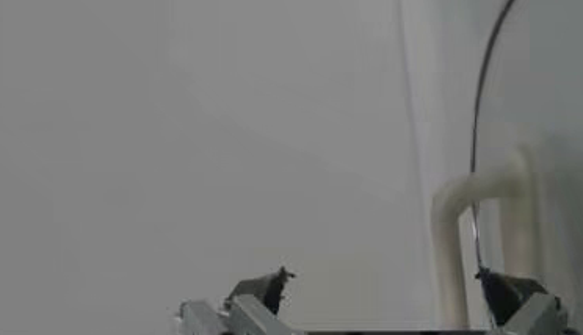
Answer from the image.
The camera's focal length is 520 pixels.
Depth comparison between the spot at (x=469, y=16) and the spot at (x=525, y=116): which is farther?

spot at (x=469, y=16)

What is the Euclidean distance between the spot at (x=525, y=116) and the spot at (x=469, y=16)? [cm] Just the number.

10.4

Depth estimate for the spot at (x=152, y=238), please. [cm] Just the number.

54.9

